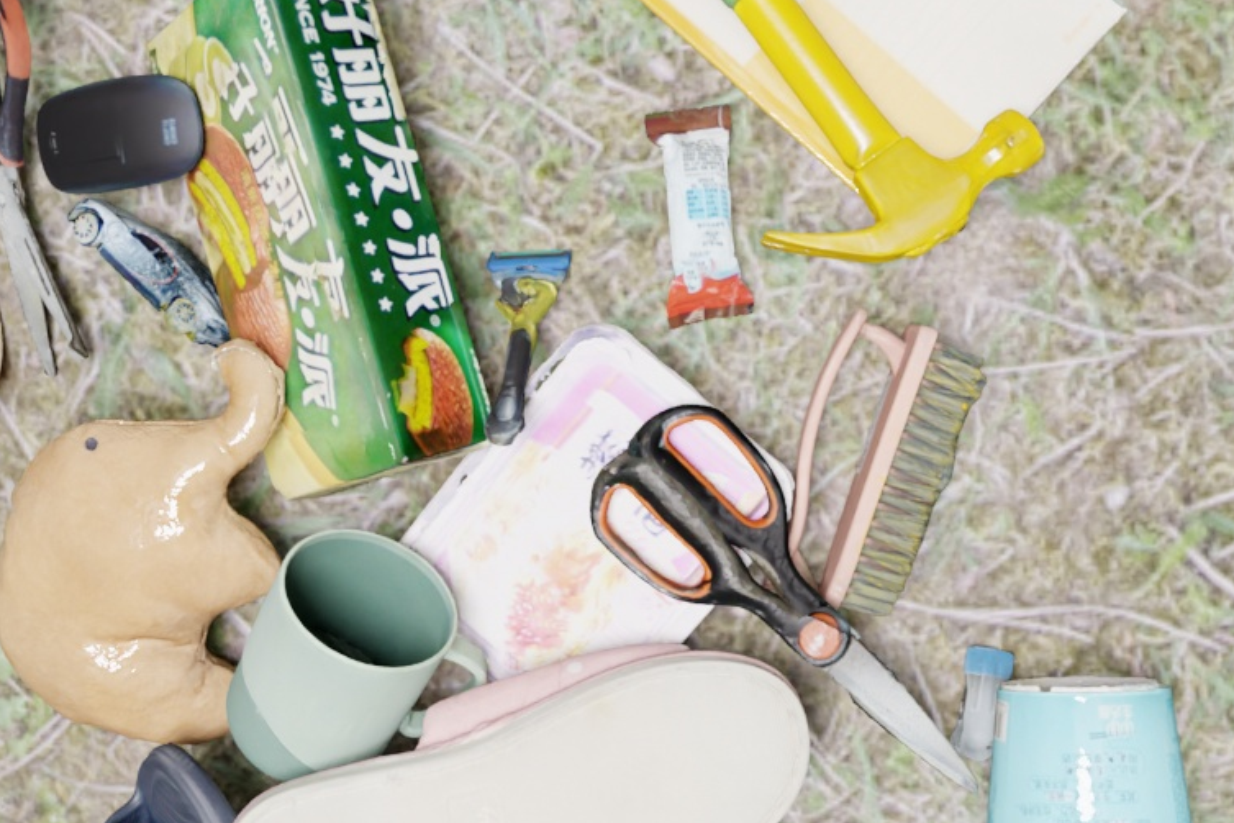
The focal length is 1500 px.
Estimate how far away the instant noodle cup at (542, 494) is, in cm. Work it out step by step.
Edges: (574, 332), (571, 658)
True span ≈ 16.1 cm
Span in pixels = √((574 − 571)² + (658 − 332)²) = 326 px
Distance from the camera = focal length × true span / span in pixels = 1500 × 16.1 / 326 = 74.1 cm
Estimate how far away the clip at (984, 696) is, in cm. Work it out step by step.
Edges: (992, 647), (970, 760)
True span ≈ 5.7 cm
Span in pixels = √((992 − 970)² + (760 − 647)²) = 115 px
Distance from the camera = focal length × true span / span in pixels = 1500 × 5.7 / 115 = 74.3 cm
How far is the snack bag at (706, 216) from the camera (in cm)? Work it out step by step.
Edges: (686, 108), (711, 319)
True span ≈ 10.4 cm
Span in pixels = √((711 − 686)² + (319 − 108)²) = 212 px
Distance from the camera = focal length × true span / span in pixels = 1500 × 10.4 / 212 = 73.6 cm
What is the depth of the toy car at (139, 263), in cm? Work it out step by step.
Edges: (79, 201), (230, 338)
True span ≈ 10.3 cm
Span in pixels = √((230 − 79)² + (338 − 201)²) = 204 px
Distance from the camera = focal length × true span / span in pixels = 1500 × 10.3 / 204 = 75.7 cm
